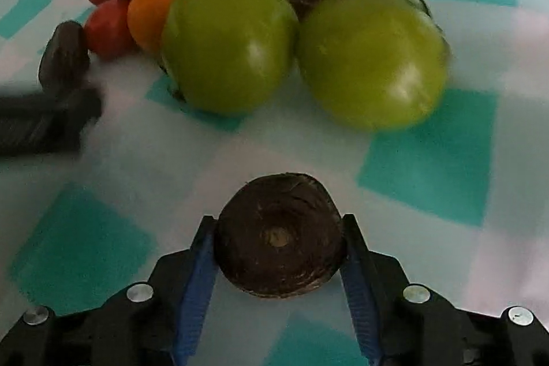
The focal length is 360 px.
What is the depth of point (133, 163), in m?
0.14
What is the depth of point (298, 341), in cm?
10.0
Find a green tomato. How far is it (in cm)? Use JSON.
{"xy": [374, 57], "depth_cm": 10.4}
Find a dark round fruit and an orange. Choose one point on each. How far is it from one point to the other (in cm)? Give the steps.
Dark round fruit: pixel (277, 231), depth ≈ 10.0 cm
Orange: pixel (149, 5), depth ≈ 15.5 cm
Gap in the image plane ≈ 11.0 cm
Depth gap = 15.5 − 10.0 = 5.5 cm
Total distance = √(gap in the image plane² + depth gap²) = √(11.0² + 5.5²) = 12.3 cm
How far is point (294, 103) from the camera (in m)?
0.16
